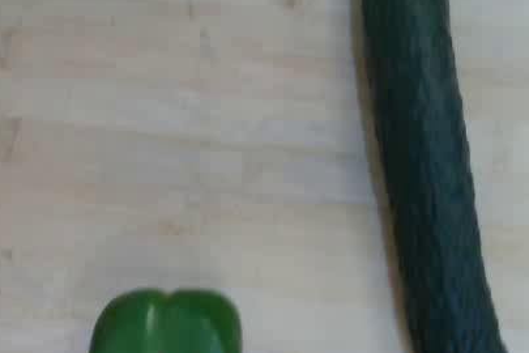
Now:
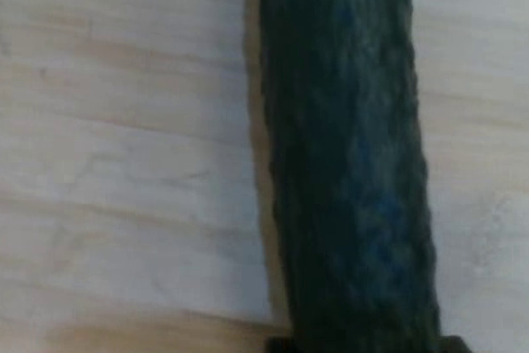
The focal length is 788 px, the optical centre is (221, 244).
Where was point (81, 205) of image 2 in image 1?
[261, 145]
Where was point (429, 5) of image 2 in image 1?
[462, 20]
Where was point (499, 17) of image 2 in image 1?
[505, 24]
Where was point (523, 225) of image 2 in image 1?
[526, 142]
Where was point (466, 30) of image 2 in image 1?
[486, 33]
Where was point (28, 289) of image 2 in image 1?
[233, 193]
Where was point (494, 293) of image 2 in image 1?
[510, 181]
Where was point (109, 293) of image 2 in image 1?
[280, 193]
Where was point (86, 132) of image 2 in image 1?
[262, 104]
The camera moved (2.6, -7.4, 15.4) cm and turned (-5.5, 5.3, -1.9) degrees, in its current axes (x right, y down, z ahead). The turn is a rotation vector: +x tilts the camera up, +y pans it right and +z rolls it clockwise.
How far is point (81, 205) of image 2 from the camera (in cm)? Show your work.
Same point in image 1: (261, 145)
Lens distortion: small
With the camera's turn undone = (261, 145) rotated by (5.5, -5.3, 1.9) degrees = (193, 67)
Shift in y = 67 - 205 = -138 px
Pixels from centre = 67 - 244 = -177 px
Depth = (focal length · move down - pixels from centre · move ahead) / shift = (788 · (-7.4) - (-177) · 15.4) / (-138) = (-5831.2 - (-2725.8)) / (-138) = -3105.4 / (-138) = 22.5 cm
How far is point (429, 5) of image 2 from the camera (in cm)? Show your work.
Same point in image 1: (462, 20)
Lens distortion: small
With the camera's turn undone = (462, 20) rotated by (5.5, -5.3, 1.9) degrees = (399, -51)
Shift in y = -51 - 5 = -56 px
Pixels from centre = -51 - 244 = -295 px
Depth = (focal length · move down - pixels from centre · move ahead) / shift = (788 · (-7.4) - (-295) · 15.4) / (-56) = (-5831.2 - (-4543)) / (-56) = -1288.2 / (-56) = 23.0 cm
